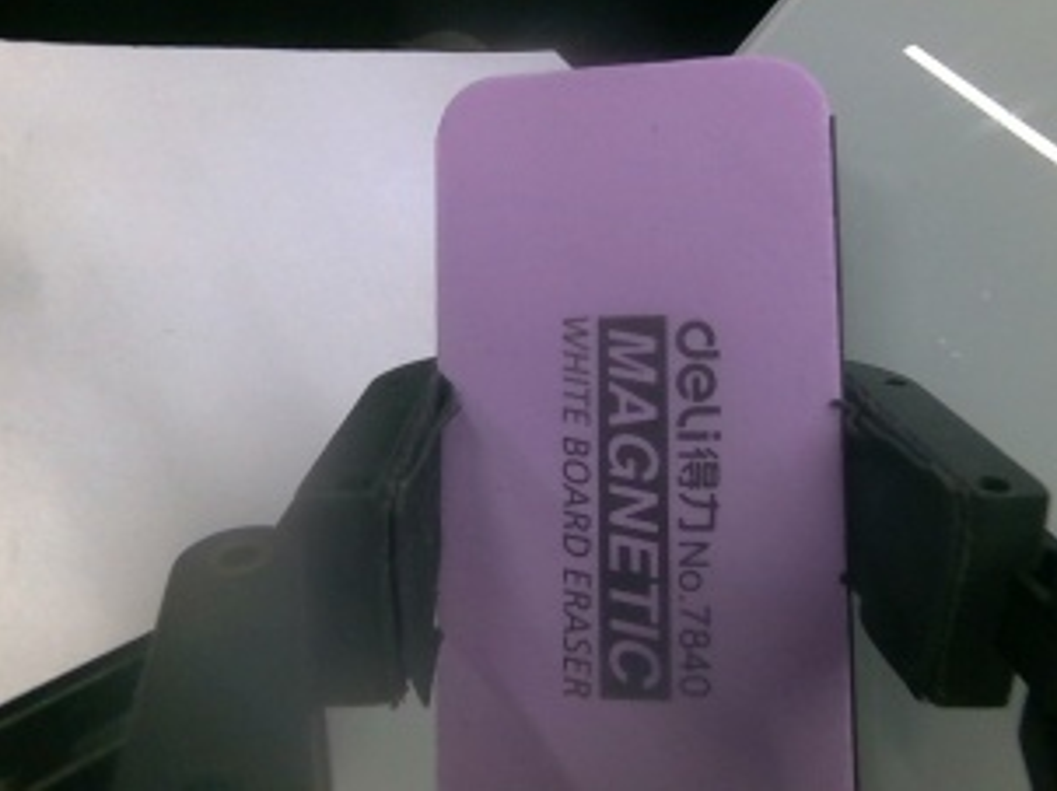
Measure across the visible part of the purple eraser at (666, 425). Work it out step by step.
Real span ≈ 4.1 cm
Opposite edges: (453, 425), (838, 425)
Apparent span = 838 - 453 = 385 px
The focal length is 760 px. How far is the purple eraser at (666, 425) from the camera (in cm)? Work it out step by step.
Distance = focal length * real span / apparent span = 760 * 4.1 / 385 = 8.1 cm
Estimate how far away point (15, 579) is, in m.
0.20
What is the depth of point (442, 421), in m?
0.08
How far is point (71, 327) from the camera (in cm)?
25.0
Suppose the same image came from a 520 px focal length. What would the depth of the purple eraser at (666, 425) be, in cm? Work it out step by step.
Distance = focal length * real span / apparent span = 520 * 4.1 / 385 = 5.5 cm
